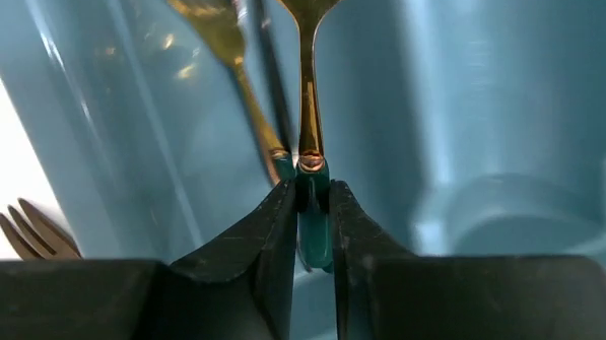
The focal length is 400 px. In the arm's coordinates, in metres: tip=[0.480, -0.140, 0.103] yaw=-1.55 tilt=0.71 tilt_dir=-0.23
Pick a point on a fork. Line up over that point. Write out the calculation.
Fork: pixel (37, 240)
Spot straight below the gripper: (312, 188)
Error right in the picture ≈ -0.140 m
Error up in the picture ≈ -0.048 m
Picture right, in the arm's axes = (cos(yaw), sin(yaw)) = (cos(-1.55), sin(-1.55)) = (0.021, -1.000)
Picture up, in the arm's axes = (-sin(yaw), cos(yaw)) = (1.000, 0.021)
Move = error right * picture right + error up * picture up = -0.140 * (0.021, -1.000) + (-0.048) * (1.000, 0.021) = (-0.051, 0.139) m
Goal = tip + move = (0.480, -0.140) + (-0.051, 0.139) = (0.429, -0.001) m
Distance to move = sqrt((-0.051)^2 + 0.139^2) = 0.148 m
Lined up already (within 0.02 m)? 0.148 >= 0.02, so no
